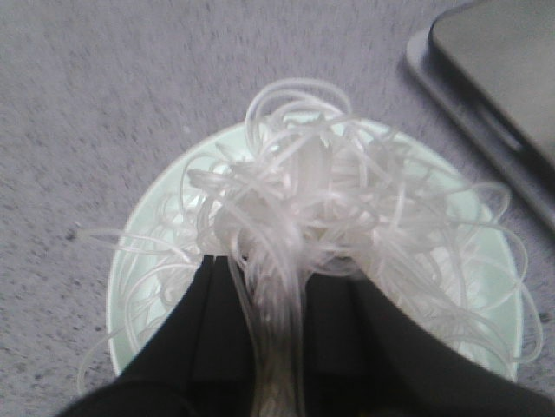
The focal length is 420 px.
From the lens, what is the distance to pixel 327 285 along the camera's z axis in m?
0.10

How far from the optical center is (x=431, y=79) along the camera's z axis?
26.0cm

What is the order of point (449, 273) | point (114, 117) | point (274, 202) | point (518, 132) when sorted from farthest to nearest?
point (114, 117) → point (518, 132) → point (449, 273) → point (274, 202)

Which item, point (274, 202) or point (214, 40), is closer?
point (274, 202)

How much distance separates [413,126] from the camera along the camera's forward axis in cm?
26.6

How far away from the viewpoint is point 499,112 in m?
0.22

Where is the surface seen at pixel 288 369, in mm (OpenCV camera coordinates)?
(2, 43, 101)

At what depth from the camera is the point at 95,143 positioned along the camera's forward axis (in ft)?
0.89

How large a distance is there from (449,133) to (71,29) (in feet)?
0.95

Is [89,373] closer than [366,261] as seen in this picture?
No

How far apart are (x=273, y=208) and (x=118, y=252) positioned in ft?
0.37

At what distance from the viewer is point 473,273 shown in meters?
0.20

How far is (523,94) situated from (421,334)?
0.19 meters

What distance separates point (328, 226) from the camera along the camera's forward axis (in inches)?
4.92

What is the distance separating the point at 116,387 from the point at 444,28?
0.26 metres

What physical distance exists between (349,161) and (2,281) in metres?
0.19

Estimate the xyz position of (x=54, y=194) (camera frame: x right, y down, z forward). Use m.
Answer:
(-0.131, 0.003, 0.252)

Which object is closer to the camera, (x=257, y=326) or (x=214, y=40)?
(x=257, y=326)

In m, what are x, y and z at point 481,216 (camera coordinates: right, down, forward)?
(0.099, 0.013, 0.207)

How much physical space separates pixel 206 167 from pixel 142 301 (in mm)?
78

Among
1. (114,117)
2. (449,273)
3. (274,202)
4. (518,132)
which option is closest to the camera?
(274,202)

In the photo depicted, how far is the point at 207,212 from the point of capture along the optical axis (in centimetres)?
16.4

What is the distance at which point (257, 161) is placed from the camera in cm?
14.7
